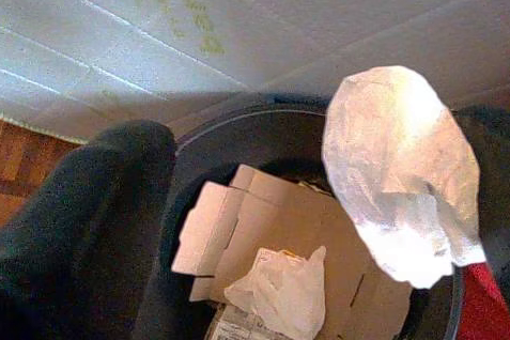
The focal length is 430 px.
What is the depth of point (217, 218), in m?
0.425
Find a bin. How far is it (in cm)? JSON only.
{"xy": [447, 328], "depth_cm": 34.1}
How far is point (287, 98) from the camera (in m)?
0.367
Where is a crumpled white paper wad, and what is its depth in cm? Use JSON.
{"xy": [399, 169], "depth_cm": 8.7}
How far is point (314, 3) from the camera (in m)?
0.241
